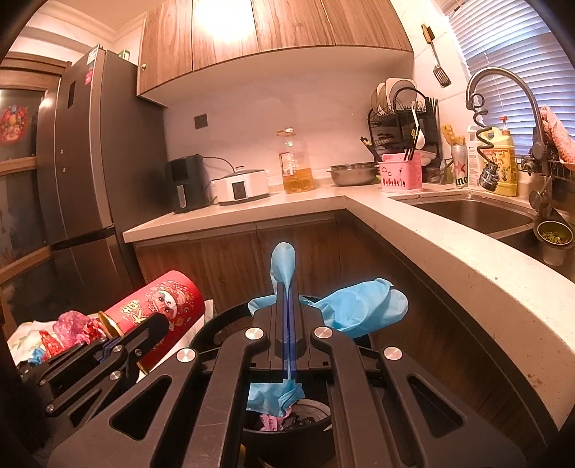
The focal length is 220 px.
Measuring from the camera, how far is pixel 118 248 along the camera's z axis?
79.4 centimetres

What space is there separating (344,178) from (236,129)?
0.72 m

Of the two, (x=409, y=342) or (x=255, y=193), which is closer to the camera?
(x=409, y=342)

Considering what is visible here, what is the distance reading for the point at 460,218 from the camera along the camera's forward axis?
604mm

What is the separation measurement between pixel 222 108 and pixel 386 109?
0.97m

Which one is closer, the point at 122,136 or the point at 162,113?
the point at 122,136

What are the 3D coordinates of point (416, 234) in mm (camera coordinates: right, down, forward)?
(183, -2, 275)

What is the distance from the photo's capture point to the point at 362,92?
114.8 cm

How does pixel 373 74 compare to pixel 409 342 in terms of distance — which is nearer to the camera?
pixel 409 342

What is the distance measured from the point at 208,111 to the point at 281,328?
1492mm

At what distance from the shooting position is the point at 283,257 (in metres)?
0.13

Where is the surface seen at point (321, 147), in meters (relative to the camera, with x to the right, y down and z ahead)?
(0.210, -0.534, 1.260)

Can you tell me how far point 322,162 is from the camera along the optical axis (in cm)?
128.3

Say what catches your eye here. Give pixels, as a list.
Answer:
- blue glove (359, 306)
- black bin (287, 437)

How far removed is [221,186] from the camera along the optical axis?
1044 mm

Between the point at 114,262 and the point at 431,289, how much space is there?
1.09m

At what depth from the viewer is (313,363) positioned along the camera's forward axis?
6.8 cm

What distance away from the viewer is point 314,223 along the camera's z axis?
818 millimetres
